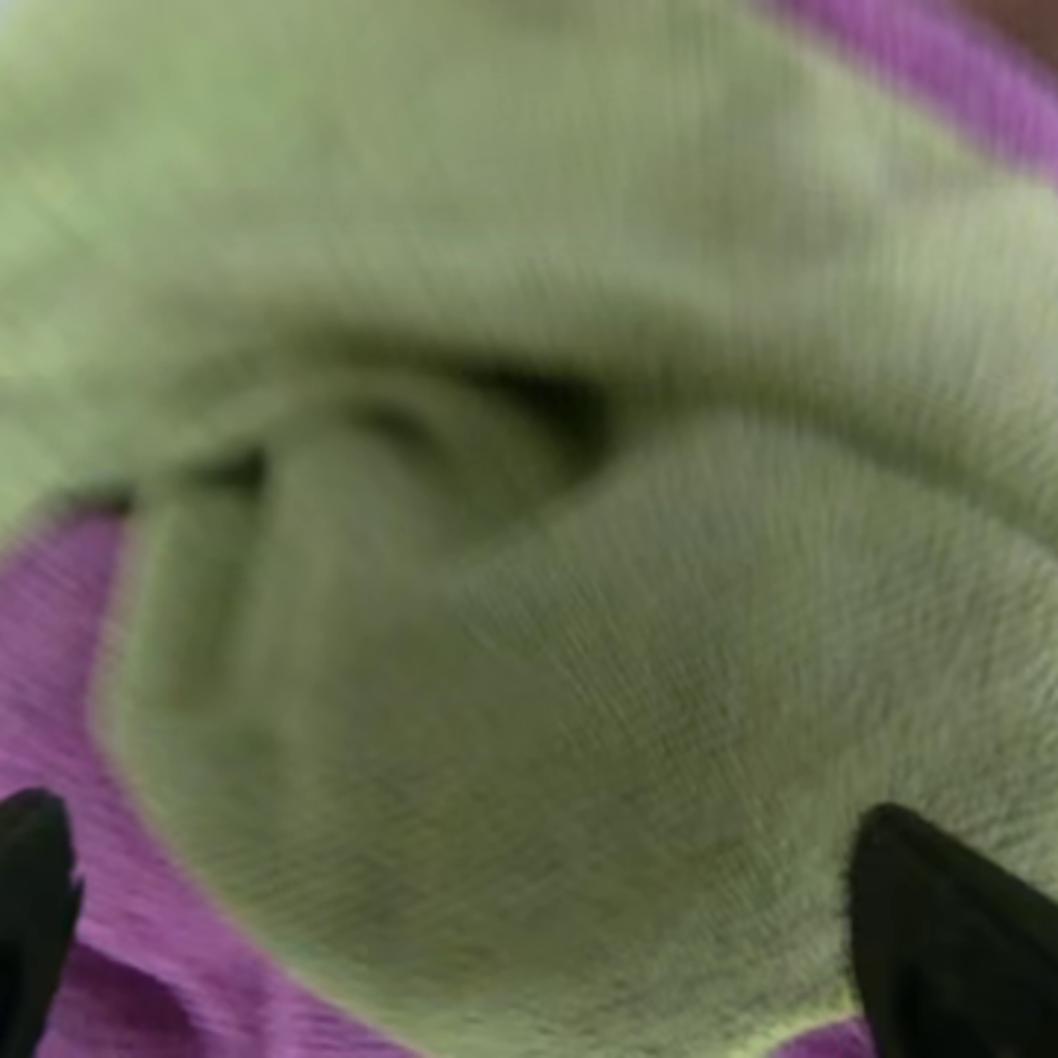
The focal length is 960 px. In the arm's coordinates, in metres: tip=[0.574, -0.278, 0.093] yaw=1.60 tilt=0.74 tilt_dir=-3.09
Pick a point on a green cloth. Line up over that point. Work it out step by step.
Green cloth: pixel (374, 260)
Spot straight below the gripper: (458, 866)
Offset right in the picture ≈ -0.015 m
Offset up in the picture ≈ 0.097 m
Picture right, in the arm's axes = (cos(yaw), sin(yaw)) = (cos(1.60), sin(1.60)) = (-0.029, 1.000)
Picture up, in the arm's axes = (-sin(yaw), cos(yaw)) = (-1.000, -0.029)
Move = offset right · picture right + offset up · picture up = -0.015 · (-0.029, 1.000) + 0.097 · (-1.000, -0.029) = (-0.097, -0.018) m
Target = tip + move = (0.574, -0.278) + (-0.097, -0.018) = (0.477, -0.296) m
Distance to move = √((-0.097)² + (-0.018)²) = 0.099 m
Lined up before moving (within 0.02 m)? 0.099 ≥ 0.02, so no
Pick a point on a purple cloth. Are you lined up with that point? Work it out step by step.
Purple cloth: pixel (177, 994)
Spot straight below the gripper: (458, 866)
Offset right in the picture ≈ -0.047 m
Offset up in the picture ≈ -0.022 m
Picture right, in the arm's axes = (cos(yaw), sin(yaw)) = (cos(1.60), sin(1.60)) = (-0.029, 1.000)
Picture up, in the arm's axes = (-sin(yaw), cos(yaw)) = (-1.000, -0.029)
Move = offset right · picture right + offset up · picture up = -0.047 · (-0.029, 1.000) + (-0.022) · (-1.000, -0.029) = (0.023, -0.046) m
Target = tip + move = (0.574, -0.278) + (0.023, -0.046) = (0.597, -0.324) m
Distance to move = √(0.023² + (-0.046)²) = 0.051 m
Lined up (within 0.02 m)? 0.051 ≥ 0.02, so no
